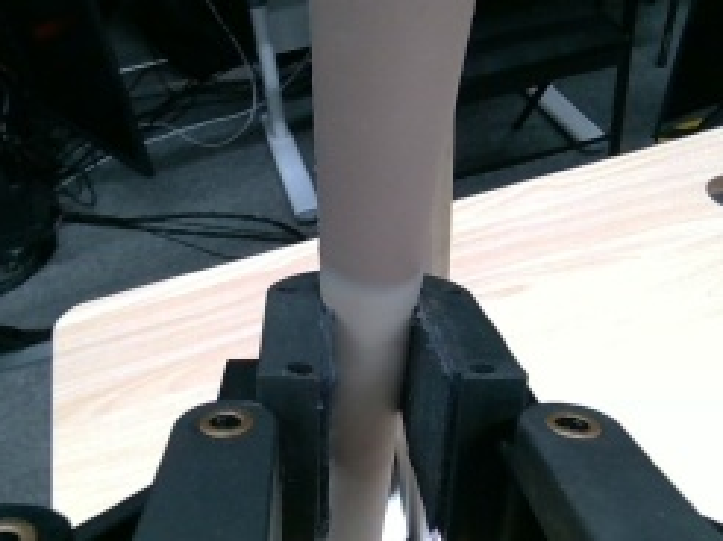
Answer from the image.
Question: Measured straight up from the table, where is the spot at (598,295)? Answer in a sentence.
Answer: It's 0.0 cm up.

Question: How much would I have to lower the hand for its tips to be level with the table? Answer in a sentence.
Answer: The drop is 25.2 cm.

